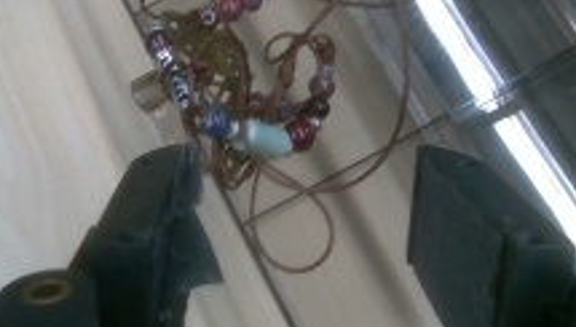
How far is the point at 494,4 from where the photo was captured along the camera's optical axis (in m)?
0.26

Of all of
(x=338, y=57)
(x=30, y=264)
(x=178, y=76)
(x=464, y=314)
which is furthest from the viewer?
(x=338, y=57)

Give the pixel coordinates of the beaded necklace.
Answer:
[258, 81]

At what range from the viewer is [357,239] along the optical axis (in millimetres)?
239

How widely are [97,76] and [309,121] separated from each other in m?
0.12

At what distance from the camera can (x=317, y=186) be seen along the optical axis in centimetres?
24.2

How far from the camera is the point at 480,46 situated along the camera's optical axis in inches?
10.04

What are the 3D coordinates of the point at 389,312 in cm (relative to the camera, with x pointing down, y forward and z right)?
(5.9, 23.4, 4.0)

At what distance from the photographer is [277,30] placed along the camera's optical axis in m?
0.25

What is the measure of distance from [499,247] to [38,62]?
0.22 meters

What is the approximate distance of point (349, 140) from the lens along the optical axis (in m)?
0.25

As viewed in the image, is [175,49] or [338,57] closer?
[175,49]

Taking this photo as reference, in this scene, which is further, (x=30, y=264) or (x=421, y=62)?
(x=421, y=62)

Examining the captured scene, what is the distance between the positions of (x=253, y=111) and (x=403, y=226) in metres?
0.11

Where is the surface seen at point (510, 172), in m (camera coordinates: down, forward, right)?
(0.004, 0.245, 0.090)

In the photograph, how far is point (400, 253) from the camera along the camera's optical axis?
0.24 metres

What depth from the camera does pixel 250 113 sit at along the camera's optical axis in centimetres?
15.7
